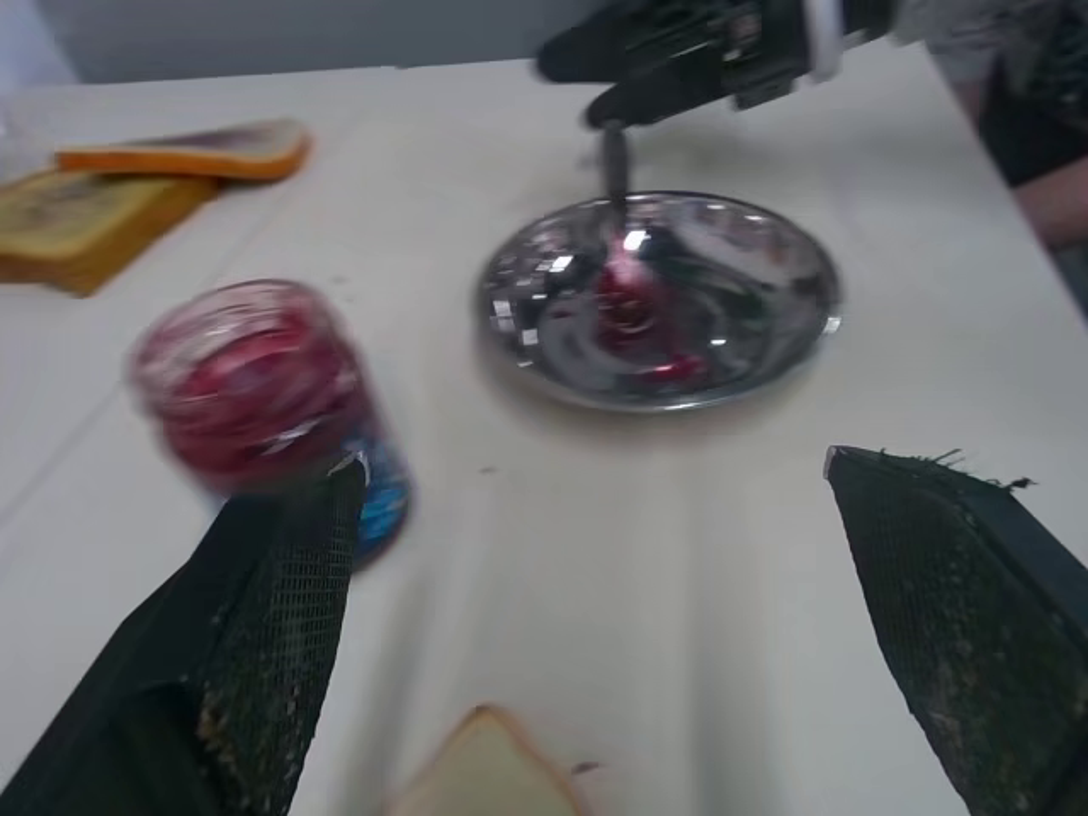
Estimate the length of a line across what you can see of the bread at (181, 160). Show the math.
Real span ≈ 12.5 cm
Endpoints: (97, 171), (308, 145)
Apparent span = √((308 − 97)² + (171 − 145)²) = 213 px
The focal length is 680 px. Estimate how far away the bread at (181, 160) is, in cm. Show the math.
Distance from the camera = focal length × real span ÷ apparent span = 680 × 12.5 ÷ 213 = 39.9 cm
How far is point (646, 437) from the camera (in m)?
0.239
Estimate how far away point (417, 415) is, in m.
0.261
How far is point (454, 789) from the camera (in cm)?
15.6
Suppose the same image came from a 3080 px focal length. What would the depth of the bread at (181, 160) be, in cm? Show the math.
Distance from the camera = focal length × real span ÷ apparent span = 3080 × 12.5 ÷ 213 = 180.8 cm
